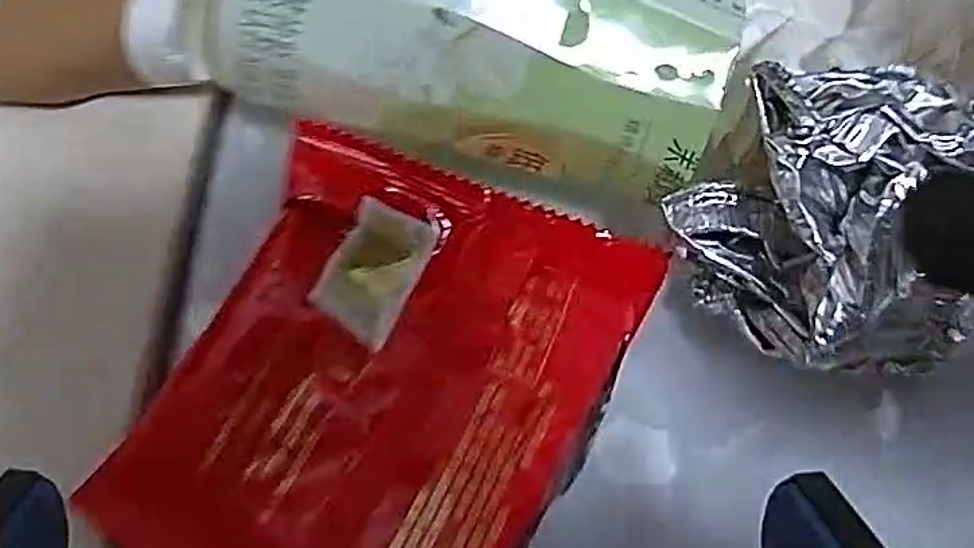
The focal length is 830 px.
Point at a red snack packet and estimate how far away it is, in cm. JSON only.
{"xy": [353, 454], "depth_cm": 16.5}
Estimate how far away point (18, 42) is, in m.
0.194
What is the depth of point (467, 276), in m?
0.181
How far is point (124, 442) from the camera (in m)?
0.161
